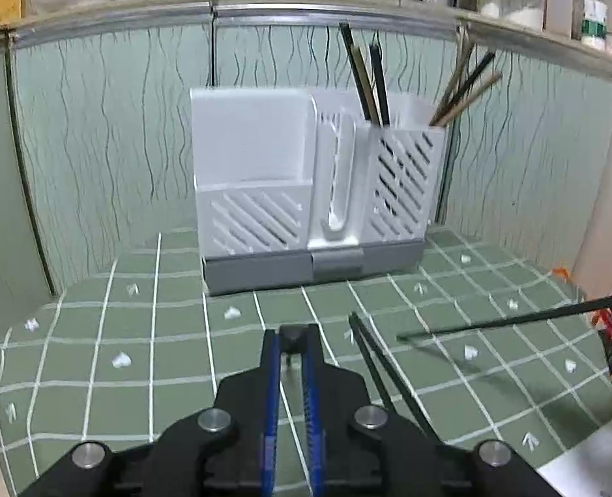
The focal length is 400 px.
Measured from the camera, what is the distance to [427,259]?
46.8cm

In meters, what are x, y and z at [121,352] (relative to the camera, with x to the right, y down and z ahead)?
(-0.152, 0.086, 0.299)

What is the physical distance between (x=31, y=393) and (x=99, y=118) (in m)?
0.597

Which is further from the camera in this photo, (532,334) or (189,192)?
(189,192)

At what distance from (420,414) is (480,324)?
0.130 metres

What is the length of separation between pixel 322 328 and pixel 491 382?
155 mm

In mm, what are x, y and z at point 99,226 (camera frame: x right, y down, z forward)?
(-448, -48, 790)

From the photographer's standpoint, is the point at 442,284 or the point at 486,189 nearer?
the point at 442,284

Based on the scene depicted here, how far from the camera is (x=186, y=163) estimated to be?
2.405ft

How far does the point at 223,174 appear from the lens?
0.349 meters

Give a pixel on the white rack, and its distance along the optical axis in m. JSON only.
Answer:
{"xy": [252, 180], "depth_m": 0.355}

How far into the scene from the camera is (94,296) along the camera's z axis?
352 mm

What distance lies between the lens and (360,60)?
286 mm

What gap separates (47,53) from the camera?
0.596 m

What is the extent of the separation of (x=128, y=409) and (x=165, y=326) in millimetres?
95

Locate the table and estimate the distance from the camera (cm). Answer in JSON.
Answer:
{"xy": [171, 349], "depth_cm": 31.1}

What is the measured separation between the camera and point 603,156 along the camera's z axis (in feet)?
2.377

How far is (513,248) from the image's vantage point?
0.831m

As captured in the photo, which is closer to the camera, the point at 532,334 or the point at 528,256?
the point at 532,334
